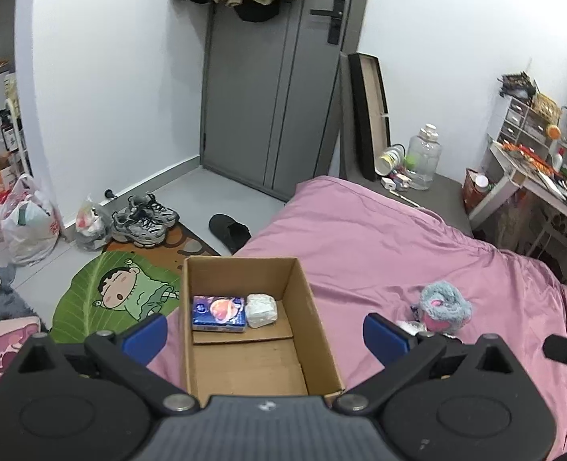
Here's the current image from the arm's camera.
Which is at less depth: the spot at pixel x=127, y=15 or the spot at pixel x=227, y=170? Looks like the spot at pixel x=127, y=15.
i need the depth for the spot at pixel x=168, y=101 It's about 130.6cm away.
What is the distance between the camera and the spot at pixel x=345, y=258? Looks like 56.1cm.
